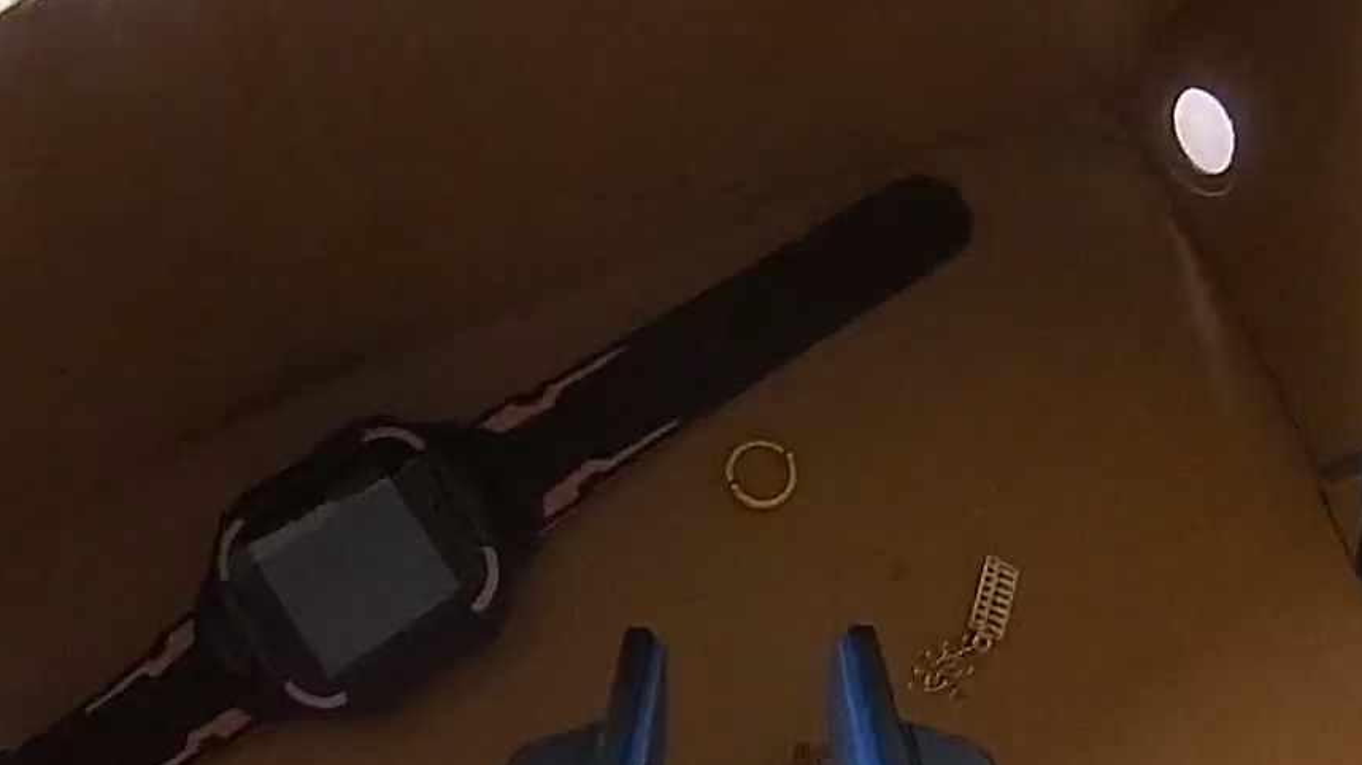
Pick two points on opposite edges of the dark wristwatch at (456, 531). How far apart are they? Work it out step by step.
Real span ≈ 3.6 cm
Endpoints: (387, 419), (505, 611)
Span in pixels = √((505 − 387)² + (611 − 419)²) = 225 px
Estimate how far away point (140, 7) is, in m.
0.069
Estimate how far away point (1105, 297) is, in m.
0.196
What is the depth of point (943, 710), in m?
0.168
